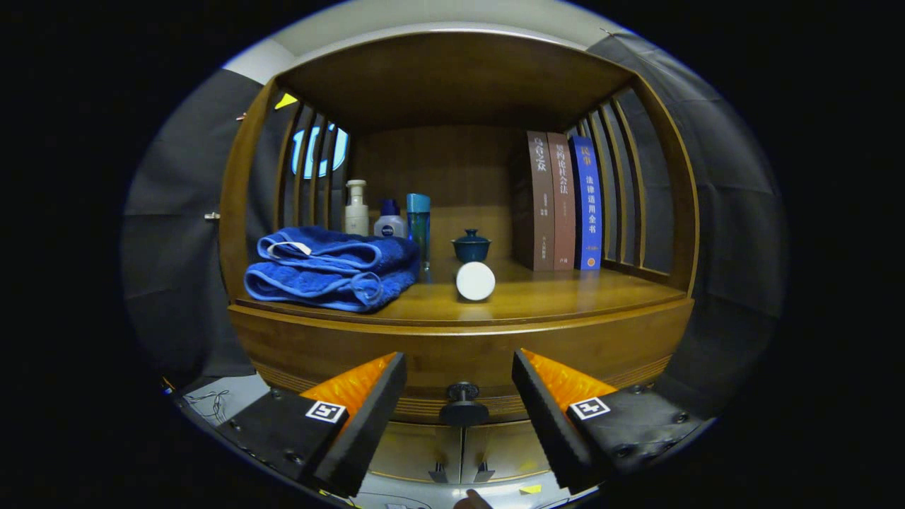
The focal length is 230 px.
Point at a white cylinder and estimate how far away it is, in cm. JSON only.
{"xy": [475, 281], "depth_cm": 21.1}
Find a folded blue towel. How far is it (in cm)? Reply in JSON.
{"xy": [332, 268], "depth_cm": 18.8}
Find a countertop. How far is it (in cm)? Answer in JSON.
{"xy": [552, 297], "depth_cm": 21.9}
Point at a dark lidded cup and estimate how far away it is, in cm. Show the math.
Pixel: (471, 245)
Opposite edges: (457, 260), (484, 237)
Size in pixels = √((484 - 457)² + (260 - 237)²) = 35 px
Physical size ≈ 6.5 cm
Depth = focal length · physical size / size in pixels = 230 · 6.5 / 35 = 42.7 cm
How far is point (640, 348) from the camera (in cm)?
16.0
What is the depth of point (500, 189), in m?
0.49
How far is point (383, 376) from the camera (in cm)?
10.4
